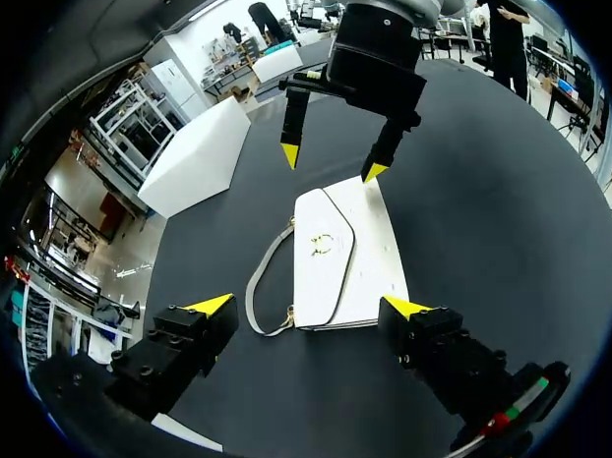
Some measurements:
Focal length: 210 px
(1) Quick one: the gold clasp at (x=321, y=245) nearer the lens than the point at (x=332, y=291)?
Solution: No.
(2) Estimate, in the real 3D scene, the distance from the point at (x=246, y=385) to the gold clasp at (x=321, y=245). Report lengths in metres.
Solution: 0.249 m.
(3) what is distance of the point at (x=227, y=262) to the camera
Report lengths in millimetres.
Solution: 390 mm.
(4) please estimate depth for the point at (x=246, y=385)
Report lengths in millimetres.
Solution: 245 mm.
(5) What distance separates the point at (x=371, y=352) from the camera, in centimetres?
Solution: 22.0 cm.
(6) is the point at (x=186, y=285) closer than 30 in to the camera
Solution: Yes.
